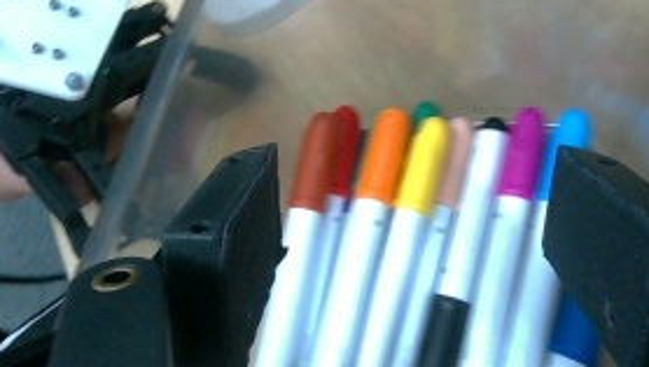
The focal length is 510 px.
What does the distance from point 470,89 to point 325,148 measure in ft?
0.303

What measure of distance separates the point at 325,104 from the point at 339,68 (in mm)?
25

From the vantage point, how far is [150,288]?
69mm

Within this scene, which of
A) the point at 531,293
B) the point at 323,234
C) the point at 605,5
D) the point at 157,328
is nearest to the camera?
the point at 157,328

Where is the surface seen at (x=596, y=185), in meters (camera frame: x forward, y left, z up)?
(0.084, -0.047, 0.000)

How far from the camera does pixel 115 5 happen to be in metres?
0.219

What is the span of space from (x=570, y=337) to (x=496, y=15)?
0.588 feet

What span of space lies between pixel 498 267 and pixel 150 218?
13.7cm

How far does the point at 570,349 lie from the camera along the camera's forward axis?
0.619 ft

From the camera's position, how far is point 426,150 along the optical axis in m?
0.224

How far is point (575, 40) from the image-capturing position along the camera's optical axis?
0.839 ft

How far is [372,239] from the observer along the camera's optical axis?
21.9 centimetres

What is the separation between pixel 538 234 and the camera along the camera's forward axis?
0.684 ft

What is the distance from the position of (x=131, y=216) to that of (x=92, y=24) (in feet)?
0.353

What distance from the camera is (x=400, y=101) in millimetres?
280

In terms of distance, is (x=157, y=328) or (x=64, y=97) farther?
(x=64, y=97)

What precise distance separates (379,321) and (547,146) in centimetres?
10.6

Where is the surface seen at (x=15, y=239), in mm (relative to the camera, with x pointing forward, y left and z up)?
(1251, 723, -130)

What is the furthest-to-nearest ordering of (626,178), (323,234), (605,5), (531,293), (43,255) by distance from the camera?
1. (43,255)
2. (605,5)
3. (323,234)
4. (531,293)
5. (626,178)

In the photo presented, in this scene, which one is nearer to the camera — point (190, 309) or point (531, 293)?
point (190, 309)

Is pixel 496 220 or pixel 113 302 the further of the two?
pixel 496 220

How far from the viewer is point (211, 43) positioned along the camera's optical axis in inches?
7.02

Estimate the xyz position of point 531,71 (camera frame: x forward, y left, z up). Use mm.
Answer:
(258, -109, 59)
